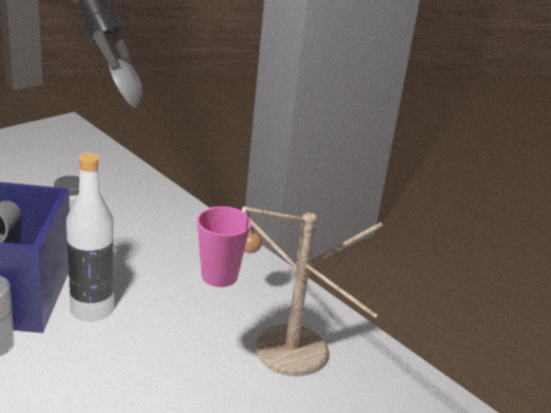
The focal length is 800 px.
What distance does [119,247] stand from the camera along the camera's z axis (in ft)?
5.224

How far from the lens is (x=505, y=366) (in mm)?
2623

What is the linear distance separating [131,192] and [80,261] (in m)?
0.468

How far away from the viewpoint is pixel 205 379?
4.251 feet

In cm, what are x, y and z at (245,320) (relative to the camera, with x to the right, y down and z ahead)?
(-5.3, 20.4, 143.5)

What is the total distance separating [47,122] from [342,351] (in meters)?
1.057

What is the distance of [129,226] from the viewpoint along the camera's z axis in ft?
5.449

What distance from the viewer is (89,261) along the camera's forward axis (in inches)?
52.19

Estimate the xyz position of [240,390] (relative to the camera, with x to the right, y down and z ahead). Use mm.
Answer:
(-56, 295, 1282)

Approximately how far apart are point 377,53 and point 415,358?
1550 mm

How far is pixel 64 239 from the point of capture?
56.64 inches

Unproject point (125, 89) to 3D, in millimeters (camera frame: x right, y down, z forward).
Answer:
(-275, -214, 1468)

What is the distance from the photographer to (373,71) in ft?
9.031

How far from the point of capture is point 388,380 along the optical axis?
4.383ft

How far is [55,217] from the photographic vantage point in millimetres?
1356
